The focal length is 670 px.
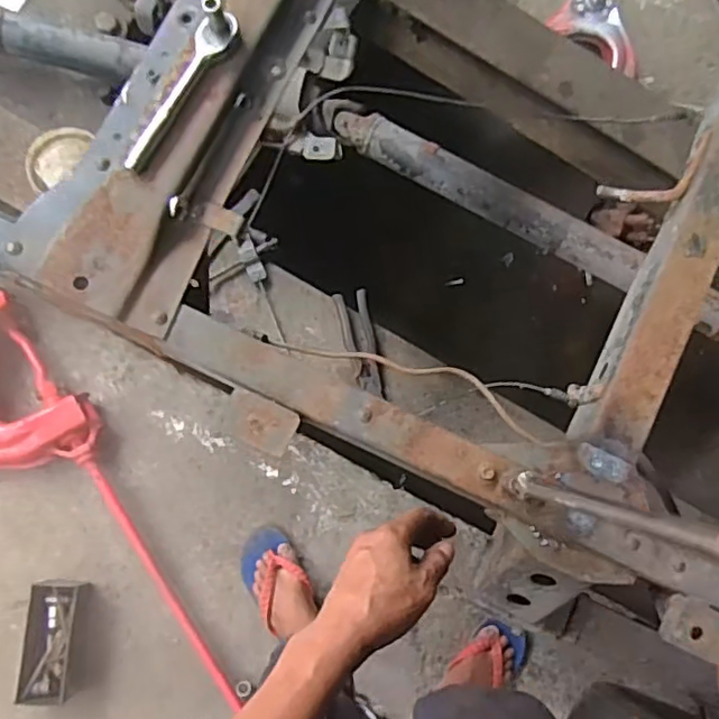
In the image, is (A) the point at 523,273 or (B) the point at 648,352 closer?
(B) the point at 648,352

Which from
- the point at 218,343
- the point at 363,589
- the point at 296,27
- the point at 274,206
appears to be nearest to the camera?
the point at 363,589

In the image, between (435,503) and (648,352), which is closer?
(648,352)

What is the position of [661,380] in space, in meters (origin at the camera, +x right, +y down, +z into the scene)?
(0.326, 0.023, 0.696)

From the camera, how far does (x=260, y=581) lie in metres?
1.210

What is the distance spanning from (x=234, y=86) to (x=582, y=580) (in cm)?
62.6

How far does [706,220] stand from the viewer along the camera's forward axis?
0.735m

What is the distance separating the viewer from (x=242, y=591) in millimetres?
1220

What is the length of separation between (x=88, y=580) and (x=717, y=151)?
3.948ft

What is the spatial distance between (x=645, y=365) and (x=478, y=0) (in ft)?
2.675

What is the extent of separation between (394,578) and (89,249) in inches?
17.82

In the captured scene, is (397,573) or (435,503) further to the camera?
(435,503)

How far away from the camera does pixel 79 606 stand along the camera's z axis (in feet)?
3.877

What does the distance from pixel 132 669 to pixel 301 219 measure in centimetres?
94.7

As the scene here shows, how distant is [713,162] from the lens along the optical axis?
2.435 ft

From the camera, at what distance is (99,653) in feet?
3.908

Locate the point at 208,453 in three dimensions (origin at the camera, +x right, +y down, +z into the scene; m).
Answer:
(-0.284, 0.181, 1.291)

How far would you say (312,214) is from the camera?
149.0 centimetres

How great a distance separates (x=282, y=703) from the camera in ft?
1.310

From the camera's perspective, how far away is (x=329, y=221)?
149.8cm

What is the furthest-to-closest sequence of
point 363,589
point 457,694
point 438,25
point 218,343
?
point 438,25 → point 457,694 → point 218,343 → point 363,589

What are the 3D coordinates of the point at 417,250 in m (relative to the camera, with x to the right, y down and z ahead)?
(0.133, -0.239, 1.507)

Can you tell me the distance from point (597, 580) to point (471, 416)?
0.418m
